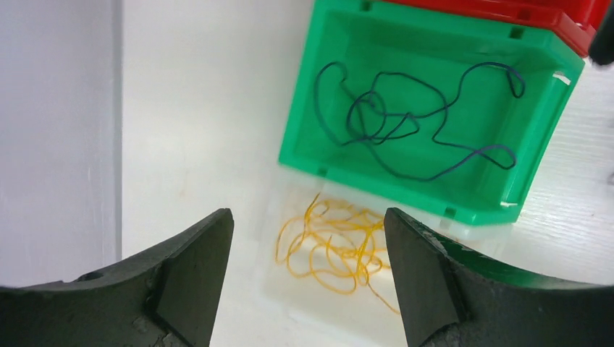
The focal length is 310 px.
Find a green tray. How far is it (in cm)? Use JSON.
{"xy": [380, 36], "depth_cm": 23.9}
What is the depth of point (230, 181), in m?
0.34
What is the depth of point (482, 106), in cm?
25.2
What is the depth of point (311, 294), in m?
0.33
